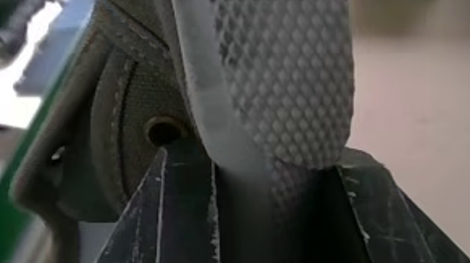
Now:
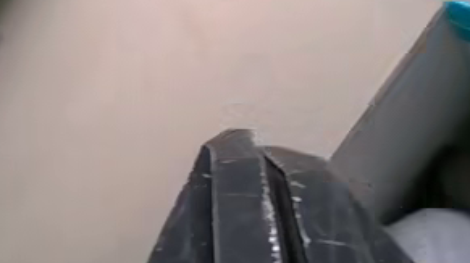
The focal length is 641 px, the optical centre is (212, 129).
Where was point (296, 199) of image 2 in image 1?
on the gripper
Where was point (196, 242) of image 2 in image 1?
on the gripper
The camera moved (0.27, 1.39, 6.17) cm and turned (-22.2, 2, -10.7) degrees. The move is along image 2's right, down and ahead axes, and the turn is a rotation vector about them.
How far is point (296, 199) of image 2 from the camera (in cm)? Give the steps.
Same point in image 1: it moves with the camera, so can't triangulate
Depth by eye ≈ 7.1 cm
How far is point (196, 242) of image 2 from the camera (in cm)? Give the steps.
Same point in image 1: it moves with the camera, so can't triangulate
Depth by eye ≈ 6.7 cm
